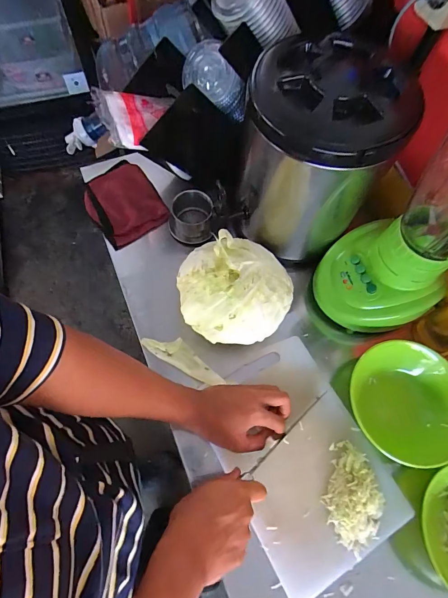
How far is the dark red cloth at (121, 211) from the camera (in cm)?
64.8
